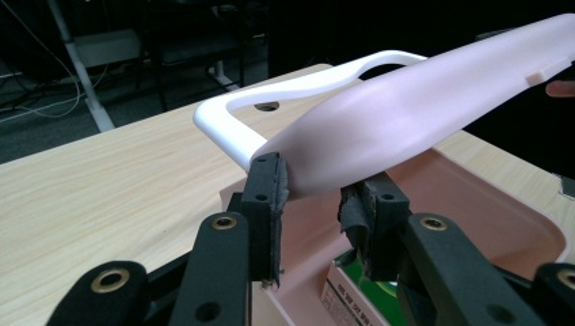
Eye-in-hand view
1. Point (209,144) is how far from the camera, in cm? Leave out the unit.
47.3
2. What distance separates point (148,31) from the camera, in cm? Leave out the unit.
116.0
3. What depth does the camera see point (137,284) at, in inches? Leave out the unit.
2.2
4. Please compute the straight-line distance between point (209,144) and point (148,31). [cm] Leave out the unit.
94.6
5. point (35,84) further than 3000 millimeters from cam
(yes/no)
no
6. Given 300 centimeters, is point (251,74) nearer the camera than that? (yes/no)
yes
